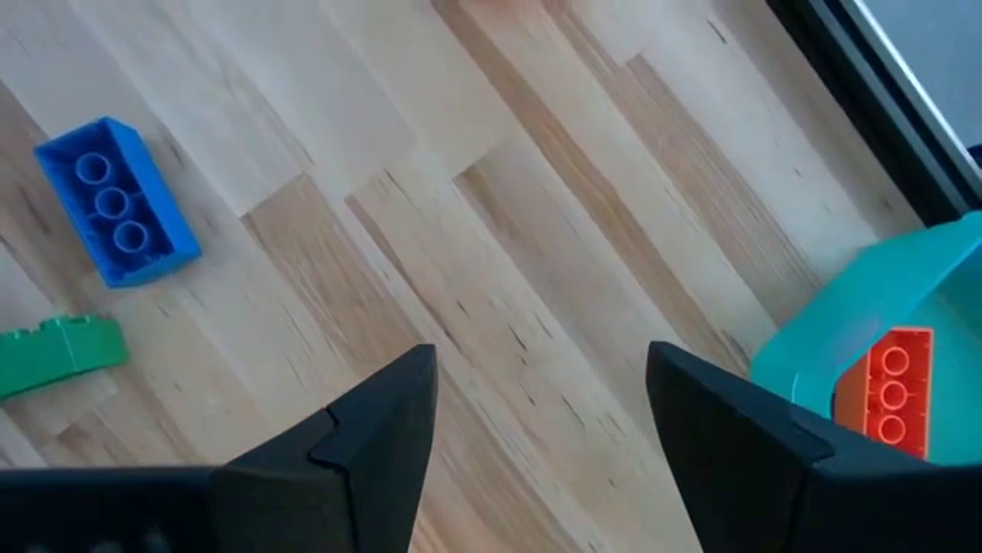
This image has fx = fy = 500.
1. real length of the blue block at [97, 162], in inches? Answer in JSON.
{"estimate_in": 2.7}
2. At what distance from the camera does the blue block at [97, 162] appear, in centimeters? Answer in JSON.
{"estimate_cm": 20.9}
